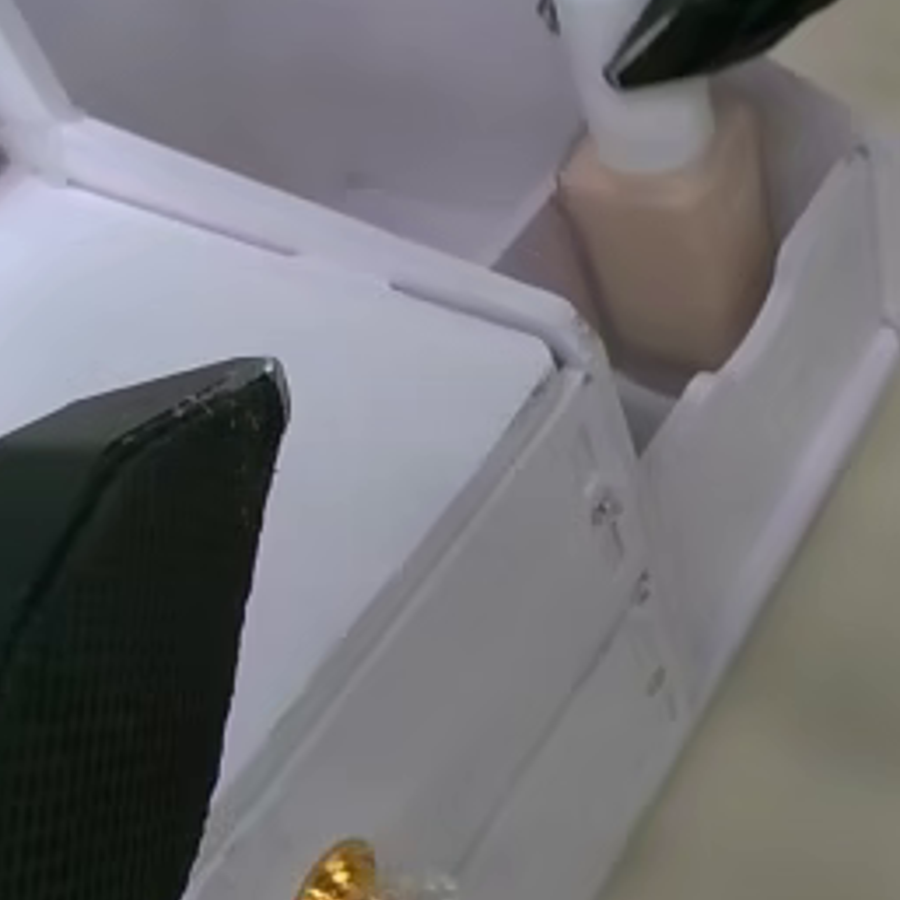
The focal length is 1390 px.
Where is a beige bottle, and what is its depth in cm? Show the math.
Location: (635, 183)
Edges: (567, 158), (758, 132)
Size in pixels = √((758 − 567)² + (158 − 132)²) = 193 px
Physical size ≈ 4.1 cm
Distance from the camera = focal length × physical size / size in pixels = 1390 × 4.1 / 193 = 29.5 cm
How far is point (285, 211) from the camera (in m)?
0.23
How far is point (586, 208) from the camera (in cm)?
29.0
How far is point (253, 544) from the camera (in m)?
0.09
